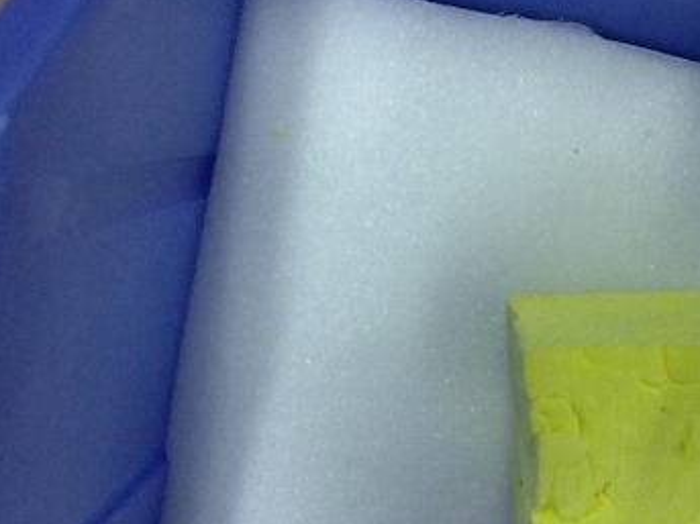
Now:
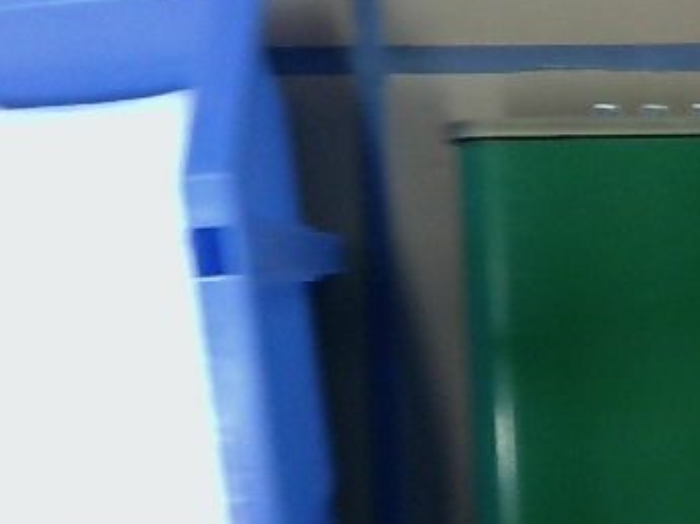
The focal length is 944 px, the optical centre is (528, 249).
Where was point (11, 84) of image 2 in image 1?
[628, 17]
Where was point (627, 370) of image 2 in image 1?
out of view
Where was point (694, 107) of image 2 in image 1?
out of view
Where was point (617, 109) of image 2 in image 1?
out of view
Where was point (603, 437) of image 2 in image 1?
out of view
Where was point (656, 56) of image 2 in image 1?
out of view
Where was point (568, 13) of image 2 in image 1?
out of view
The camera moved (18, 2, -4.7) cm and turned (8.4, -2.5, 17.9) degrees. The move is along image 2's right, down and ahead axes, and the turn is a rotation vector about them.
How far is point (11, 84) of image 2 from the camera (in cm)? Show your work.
In image 1: (628, 17)
Lens distortion: small
Corrected for the turn = (628, 17) rotated by (-8.4, 2.5, -17.9) degrees = (613, 132)
Shift in x = 613 - 11 = 602 px
Pixels from centre = 613 - 528 = 85 px
Depth = (focal length · move right - pixels from centre · move ahead) / shift = (944 · 18 - 85 · (-4.7)) / 602 = (16992 - (-399.5)) / 602 = 17391.5 / 602 = 28.9 cm
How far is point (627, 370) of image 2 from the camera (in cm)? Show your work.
In image 1: out of view, so can't triangulate
Depth ≈ 26.3 cm
